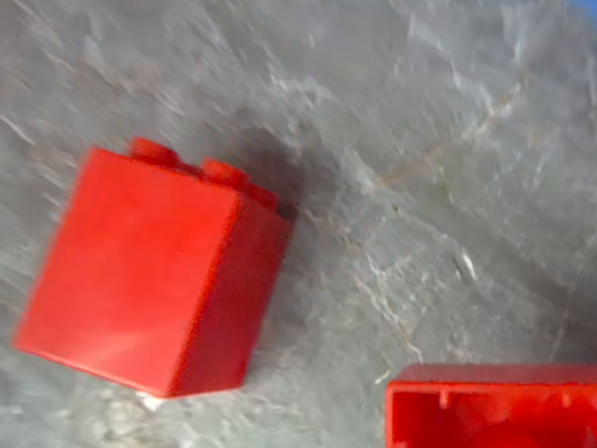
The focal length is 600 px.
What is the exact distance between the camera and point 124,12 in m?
0.179

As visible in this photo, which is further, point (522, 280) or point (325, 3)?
point (325, 3)

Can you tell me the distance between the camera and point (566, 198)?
0.133 metres

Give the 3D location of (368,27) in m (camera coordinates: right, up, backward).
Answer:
(0.019, 0.047, -0.158)

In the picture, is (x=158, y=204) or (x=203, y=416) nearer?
(x=158, y=204)

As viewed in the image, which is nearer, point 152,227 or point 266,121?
point 152,227

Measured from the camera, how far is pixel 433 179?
0.475 feet

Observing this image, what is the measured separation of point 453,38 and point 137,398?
11.2 centimetres

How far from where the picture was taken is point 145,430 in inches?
6.17

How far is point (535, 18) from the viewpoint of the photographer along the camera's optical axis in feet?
0.471

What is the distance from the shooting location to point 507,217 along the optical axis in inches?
5.40

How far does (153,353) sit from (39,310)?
24mm

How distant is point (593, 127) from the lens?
13.4cm

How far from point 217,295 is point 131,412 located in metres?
0.047

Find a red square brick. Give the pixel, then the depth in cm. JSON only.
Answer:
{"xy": [152, 272], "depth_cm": 12.8}

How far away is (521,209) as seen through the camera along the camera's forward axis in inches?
5.37

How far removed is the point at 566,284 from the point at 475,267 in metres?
0.022

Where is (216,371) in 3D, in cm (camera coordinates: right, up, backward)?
(-1.5, -2.9, -13.8)
